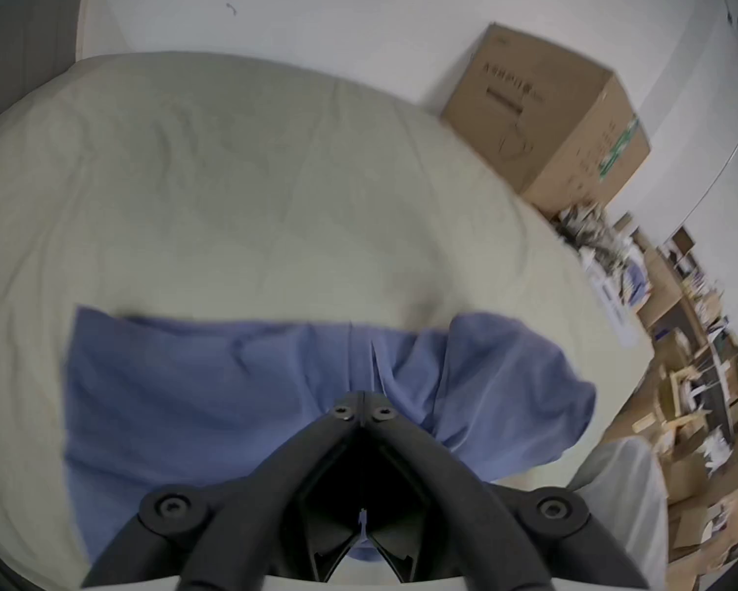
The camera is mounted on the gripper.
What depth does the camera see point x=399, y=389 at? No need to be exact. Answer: about 8 inches
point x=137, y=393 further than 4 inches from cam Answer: yes
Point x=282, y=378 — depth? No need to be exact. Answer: about 7 inches
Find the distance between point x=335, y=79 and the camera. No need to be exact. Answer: about 28 inches
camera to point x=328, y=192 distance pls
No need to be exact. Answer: about 13 inches
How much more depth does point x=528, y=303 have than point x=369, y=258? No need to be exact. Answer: about 4 inches
